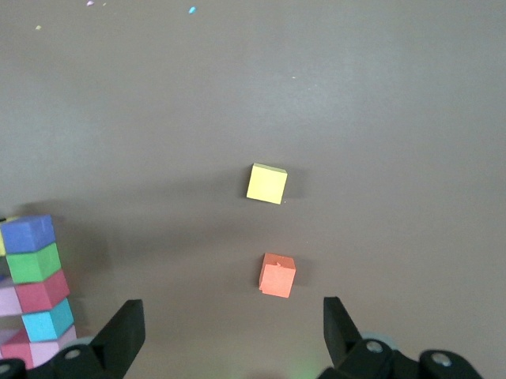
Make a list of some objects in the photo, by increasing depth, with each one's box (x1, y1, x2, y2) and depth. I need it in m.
- yellow cube: [247, 163, 287, 205], 0.549 m
- blue cube: [0, 215, 55, 253], 0.573 m
- orange cube: [259, 253, 296, 298], 0.584 m
- green cube: [6, 243, 61, 284], 0.585 m
- red cube: [16, 269, 70, 313], 0.599 m
- blue cube: [22, 298, 74, 342], 0.612 m
- red cube: [0, 328, 33, 370], 0.625 m

